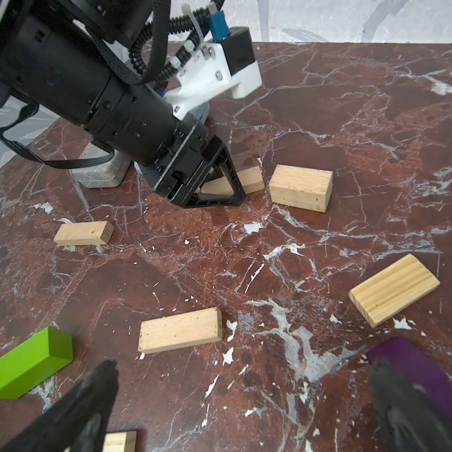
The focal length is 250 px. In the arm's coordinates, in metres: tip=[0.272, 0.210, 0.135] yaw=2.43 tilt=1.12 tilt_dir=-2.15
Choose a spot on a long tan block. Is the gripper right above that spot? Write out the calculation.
Long tan block: at (405, 281)
Spot straight below the gripper: (281, 400)
Error right in the picture ≈ 0.108 m
Error up in the picture ≈ 0.072 m
Picture right, in the arm's axes = (cos(yaw), sin(yaw)) = (cos(2.43), sin(2.43)) = (-0.757, 0.653)
Picture up, in the arm's axes = (-sin(yaw), cos(yaw)) = (-0.653, -0.757)
Move = error right × picture right + error up × picture up = 0.108 × (-0.757, 0.653) + 0.072 × (-0.653, -0.757) = (-0.129, 0.016) m
New position = tip + move = (0.272, 0.210) + (-0.129, 0.016) = (0.143, 0.226) m
Distance to move = √((-0.129)² + 0.016²) = 0.130 m
Lined up (within 0.02 m)? 0.130 ≥ 0.02, so no
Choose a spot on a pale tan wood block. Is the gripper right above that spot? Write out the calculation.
Pale tan wood block: at (299, 185)
Spot straight below the gripper: (281, 400)
Error right in the picture ≈ 0.040 m
Error up in the picture ≈ 0.171 m
Picture right, in the arm's axes = (cos(yaw), sin(yaw)) = (cos(2.43), sin(2.43)) = (-0.757, 0.653)
Picture up, in the arm's axes = (-sin(yaw), cos(yaw)) = (-0.653, -0.757)
Move = error right × picture right + error up × picture up = 0.040 × (-0.757, 0.653) + 0.171 × (-0.653, -0.757) = (-0.142, -0.103) m
New position = tip + move = (0.272, 0.210) + (-0.142, -0.103) = (0.130, 0.107) m
Distance to move = √((-0.142)² + (-0.103)²) = 0.175 m
Lined up (within 0.02 m)? 0.175 ≥ 0.02, so no
